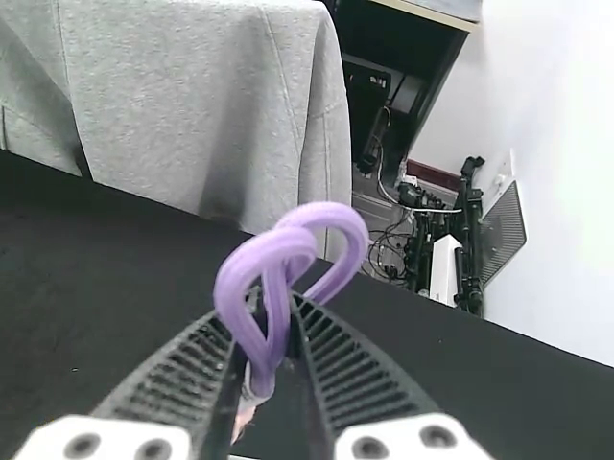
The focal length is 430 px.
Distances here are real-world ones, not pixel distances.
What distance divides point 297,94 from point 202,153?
0.146 m

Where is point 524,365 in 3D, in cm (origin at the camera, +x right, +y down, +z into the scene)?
(24.5, 15.4, 47.7)

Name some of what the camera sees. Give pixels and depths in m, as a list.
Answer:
- grey draped cloth (181,106): 0.522 m

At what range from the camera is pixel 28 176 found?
554 millimetres

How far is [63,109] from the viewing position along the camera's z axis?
0.541 meters

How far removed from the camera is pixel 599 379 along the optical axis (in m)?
0.483

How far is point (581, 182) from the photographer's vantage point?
100.6 cm

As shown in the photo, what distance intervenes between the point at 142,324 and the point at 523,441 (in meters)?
0.388

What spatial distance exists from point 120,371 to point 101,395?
0.081 feet

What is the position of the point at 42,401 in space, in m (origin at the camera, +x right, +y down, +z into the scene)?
(-0.222, 0.152, 0.375)

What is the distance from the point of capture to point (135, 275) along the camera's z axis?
0.475m

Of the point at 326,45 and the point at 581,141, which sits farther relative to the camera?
the point at 581,141

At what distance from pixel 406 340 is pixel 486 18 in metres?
1.467

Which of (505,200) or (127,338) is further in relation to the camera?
(505,200)

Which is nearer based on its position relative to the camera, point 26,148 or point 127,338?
point 127,338

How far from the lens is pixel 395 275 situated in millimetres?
1513

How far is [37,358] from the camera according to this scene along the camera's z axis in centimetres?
40.0

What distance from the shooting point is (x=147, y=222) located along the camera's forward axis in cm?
53.2
